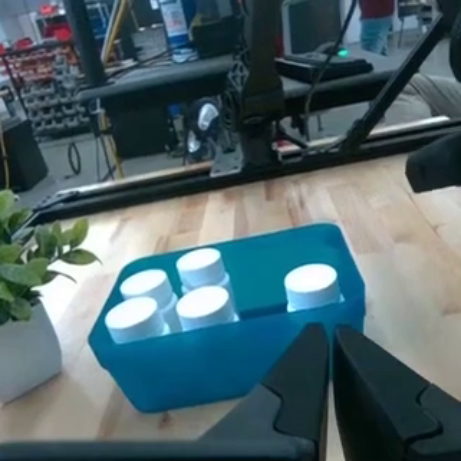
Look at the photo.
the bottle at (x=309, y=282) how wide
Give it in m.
0.035 metres
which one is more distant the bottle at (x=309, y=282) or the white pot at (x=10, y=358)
the white pot
